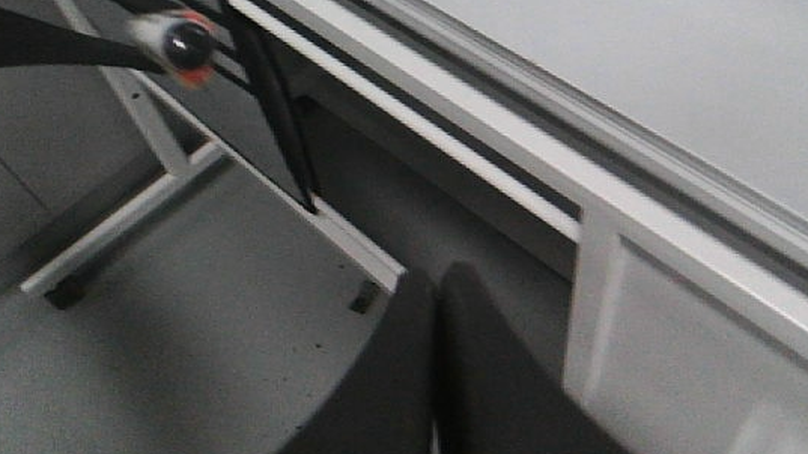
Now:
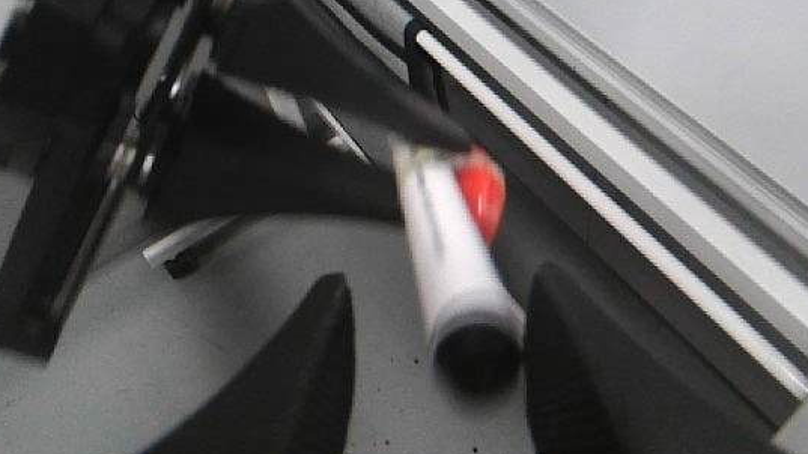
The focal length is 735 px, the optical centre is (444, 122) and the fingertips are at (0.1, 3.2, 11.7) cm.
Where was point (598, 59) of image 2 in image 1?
out of view
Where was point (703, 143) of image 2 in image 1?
[470, 40]
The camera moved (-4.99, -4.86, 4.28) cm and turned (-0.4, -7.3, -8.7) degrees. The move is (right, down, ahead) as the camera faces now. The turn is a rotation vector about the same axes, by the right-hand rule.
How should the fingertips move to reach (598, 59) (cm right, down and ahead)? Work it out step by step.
In image 1: out of view, so can't triangulate
Depth by eye ≈ 31.3 cm
Right of the camera = (x − centre x) × depth ÷ focal length = (598 − 444) × 31.3 ÷ 735 = 6.6 cm
Down from the camera = (y − centre y) × depth ÷ focal length = (59 − 122) × 31.3 ÷ 735 = -2.7 cm
Offset = (right, down, depth) − fingertips = (6.6, -2.7, 31.3) − (0.1, 3.2, 11.7) = (6.5, -5.9, 19.6) cm
If I closed now, would that point be between the fingertips? no
